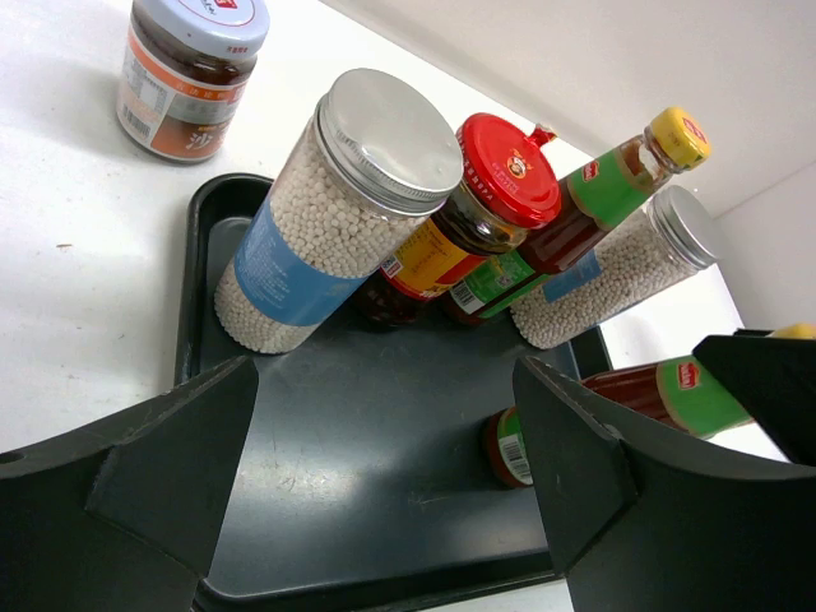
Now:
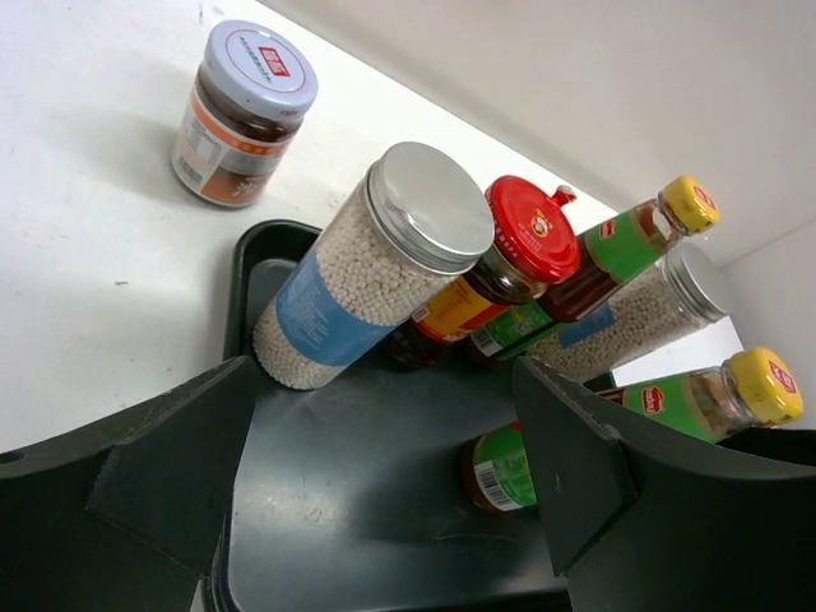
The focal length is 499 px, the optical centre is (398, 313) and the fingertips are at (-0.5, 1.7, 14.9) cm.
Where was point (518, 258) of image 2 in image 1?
[493, 201]
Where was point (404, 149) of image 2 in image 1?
[356, 76]
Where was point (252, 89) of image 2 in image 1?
[194, 22]
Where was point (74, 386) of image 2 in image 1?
[14, 358]
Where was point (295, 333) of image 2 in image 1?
[254, 291]
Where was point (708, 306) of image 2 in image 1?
[698, 251]
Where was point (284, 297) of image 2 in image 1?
[241, 253]
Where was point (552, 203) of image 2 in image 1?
[530, 142]
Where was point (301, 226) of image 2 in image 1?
[263, 180]
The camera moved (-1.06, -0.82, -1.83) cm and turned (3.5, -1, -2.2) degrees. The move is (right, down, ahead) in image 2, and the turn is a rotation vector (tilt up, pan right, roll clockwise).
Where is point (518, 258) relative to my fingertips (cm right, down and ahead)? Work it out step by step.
Match in image 1: (493, 201)
Lens distortion: small
With the camera's turn undone = (493, 201) rotated by (-3.5, 1, 2.2) degrees = (505, 236)
Disparity in y = 236 - 258 = -22 px
Pixels from centre = 236 - 313 = -77 px
Depth = (focal length · move down - pixels from centre · move ahead) / disparity = (499 · (-0.82) - (-77) · (-1.83)) / (-22) = (-409.18 - 140.91) / (-22) = -550.09 / (-22) = 25.0 cm
Right of the camera = (x - centre x) · depth / focal length = (518 - 398) · 25.0 / 499 = 6.0 cm
Down from the camera = (y - centre y) · depth / focal length = (258 - 313) · 25.0 / 499 = -2.8 cm
Offset = (right, down, depth) - fingertips = (6.0, -2.8, 25.0) - (-0.5, 1.7, 14.9) = (6.5, -4.5, 10.1) cm
If I closed now, would that point be between the fingertips? no
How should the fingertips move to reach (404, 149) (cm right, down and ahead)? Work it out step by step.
Match in image 1: (356, 76)
Lens distortion: small
With the camera's turn undone = (356, 76) rotated by (-3.5, 1, 2.2) degrees = (374, 111)
Disparity in y = 111 - 149 = -38 px
Pixels from centre = 111 - 313 = -202 px
Depth = (focal length · move down - pixels from centre · move ahead) / disparity = (499 · (-0.82) - (-202) · (-1.83)) / (-38) = (-409.18 - 369.66) / (-38) = -778.84 / (-38) = 20.5 cm
Right of the camera = (x - centre x) · depth / focal length = (404 - 398) · 20.5 / 499 = 0.2 cm
Down from the camera = (y - centre y) · depth / focal length = (149 - 313) · 20.5 / 499 = -6.7 cm
Offset = (right, down, depth) - fingertips = (0.2, -6.7, 20.5) - (-0.5, 1.7, 14.9) = (0.7, -8.4, 5.6) cm
If I closed now, would that point be between the fingertips? no
